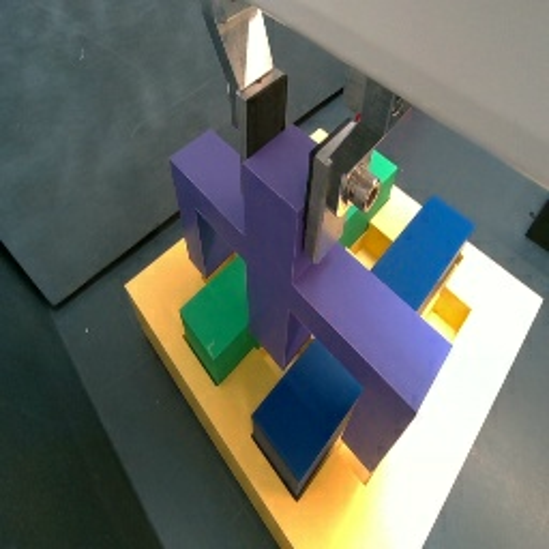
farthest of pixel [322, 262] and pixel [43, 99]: Pixel [43, 99].
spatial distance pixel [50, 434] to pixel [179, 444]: 0.089 meters.
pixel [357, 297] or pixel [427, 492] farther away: Pixel [427, 492].
